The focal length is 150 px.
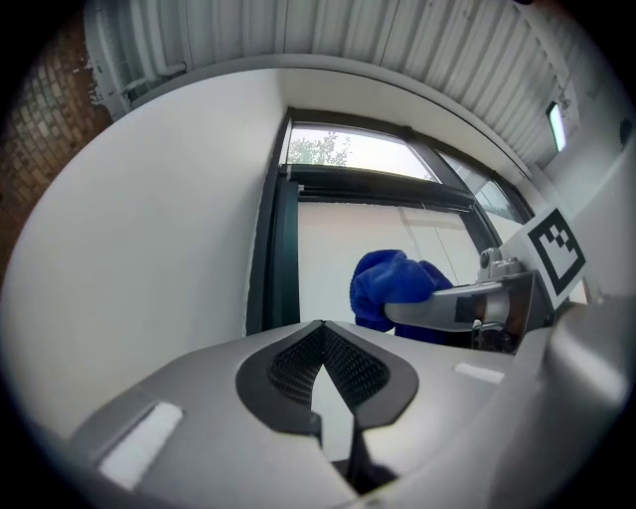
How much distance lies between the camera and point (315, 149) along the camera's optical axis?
803 mm

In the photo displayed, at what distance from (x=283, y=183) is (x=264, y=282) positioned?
289 millimetres

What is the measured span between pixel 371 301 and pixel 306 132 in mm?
1182

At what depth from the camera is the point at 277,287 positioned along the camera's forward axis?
0.888 feet

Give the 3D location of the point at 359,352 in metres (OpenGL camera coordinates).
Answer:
(0.020, -0.053, -0.069)

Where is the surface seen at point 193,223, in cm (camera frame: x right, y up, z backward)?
(-13.0, 2.9, -12.4)

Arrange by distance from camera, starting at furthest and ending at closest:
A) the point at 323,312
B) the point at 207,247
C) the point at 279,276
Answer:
1. the point at 323,312
2. the point at 279,276
3. the point at 207,247

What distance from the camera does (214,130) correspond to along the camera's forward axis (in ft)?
0.435

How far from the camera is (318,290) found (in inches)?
14.18

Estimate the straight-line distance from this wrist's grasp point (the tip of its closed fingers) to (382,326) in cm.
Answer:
6.1

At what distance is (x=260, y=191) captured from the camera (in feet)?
1.168

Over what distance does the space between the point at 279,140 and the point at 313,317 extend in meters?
0.648

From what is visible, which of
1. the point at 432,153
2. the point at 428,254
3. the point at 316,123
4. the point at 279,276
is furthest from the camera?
the point at 316,123

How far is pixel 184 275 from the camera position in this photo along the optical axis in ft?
0.361

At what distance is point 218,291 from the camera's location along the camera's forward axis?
0.166 meters

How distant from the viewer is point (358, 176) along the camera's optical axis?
42.8 cm

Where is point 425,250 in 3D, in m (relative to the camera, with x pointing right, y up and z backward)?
(0.365, 0.006, -0.461)

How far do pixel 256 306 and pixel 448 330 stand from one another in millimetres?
260

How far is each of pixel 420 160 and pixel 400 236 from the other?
82.1cm

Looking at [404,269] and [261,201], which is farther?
[261,201]

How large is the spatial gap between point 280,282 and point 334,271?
159 mm

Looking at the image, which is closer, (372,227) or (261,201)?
(261,201)

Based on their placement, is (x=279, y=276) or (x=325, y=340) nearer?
(x=325, y=340)

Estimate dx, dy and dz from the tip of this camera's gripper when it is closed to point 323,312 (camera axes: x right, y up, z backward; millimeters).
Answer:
(-2, -90, -227)

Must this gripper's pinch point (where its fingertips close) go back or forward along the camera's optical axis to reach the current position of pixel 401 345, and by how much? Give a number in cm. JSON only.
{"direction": "back", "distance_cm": 4.5}

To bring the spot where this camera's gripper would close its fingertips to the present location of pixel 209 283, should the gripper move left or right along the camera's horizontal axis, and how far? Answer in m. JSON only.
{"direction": "left", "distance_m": 0.138}

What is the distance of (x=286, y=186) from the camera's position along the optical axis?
39.7cm
